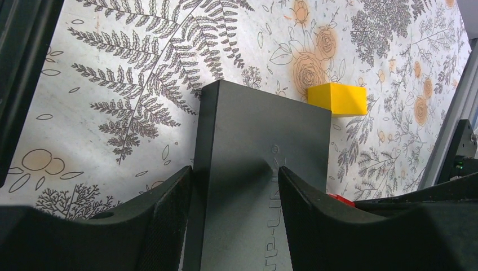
How far away does the yellow block located at column 341, row 98 sit from the point where this was shot in cm? around 19.6 cm
Compute the lateral displacement of the yellow block located at column 341, row 98 from the center of the fingertips. I need it in cm. right 8.4 cm
